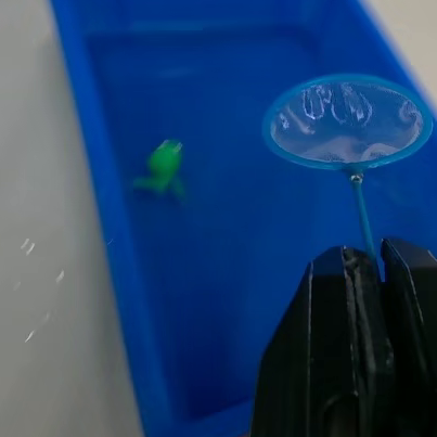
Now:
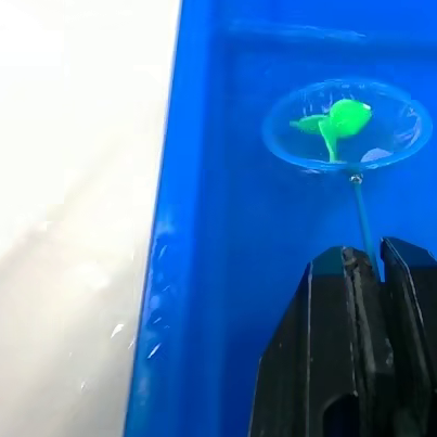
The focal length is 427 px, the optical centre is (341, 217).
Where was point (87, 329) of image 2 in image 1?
[20, 266]
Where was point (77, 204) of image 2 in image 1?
out of view
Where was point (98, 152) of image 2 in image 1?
out of view
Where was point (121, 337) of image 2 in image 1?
[50, 265]
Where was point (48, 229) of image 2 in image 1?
out of view
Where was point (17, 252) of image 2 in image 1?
out of view
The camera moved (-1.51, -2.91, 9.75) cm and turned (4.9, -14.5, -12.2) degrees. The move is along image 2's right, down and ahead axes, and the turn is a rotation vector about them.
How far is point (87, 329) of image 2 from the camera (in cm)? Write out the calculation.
Match in image 1: (20, 266)
Lens distortion: too large to triangulate
Estimated depth ≈ 17.2 cm
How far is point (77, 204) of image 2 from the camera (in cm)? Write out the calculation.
Match in image 1: out of view, so can't triangulate
Estimated depth ≈ 19.8 cm
